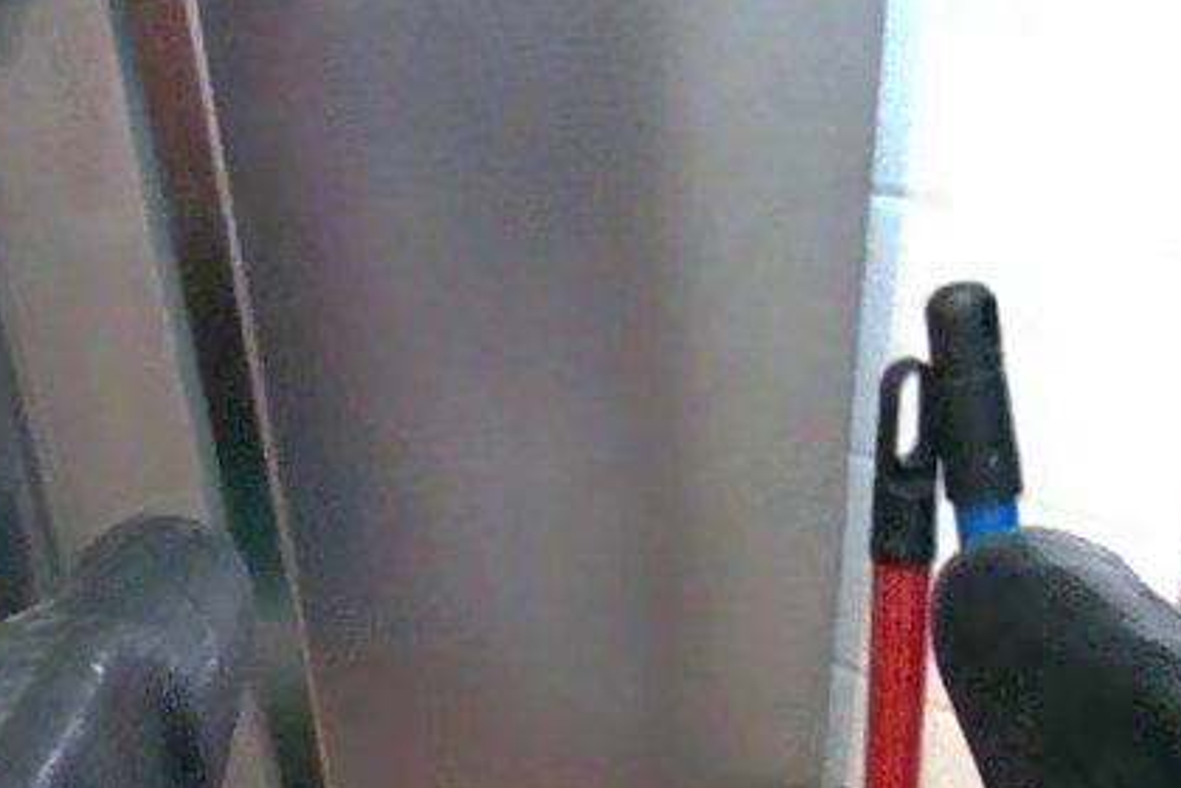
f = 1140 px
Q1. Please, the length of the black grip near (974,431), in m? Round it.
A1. About 0.07 m

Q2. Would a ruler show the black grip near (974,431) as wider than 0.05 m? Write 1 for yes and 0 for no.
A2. 0

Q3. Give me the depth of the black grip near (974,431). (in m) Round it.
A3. About 0.38 m

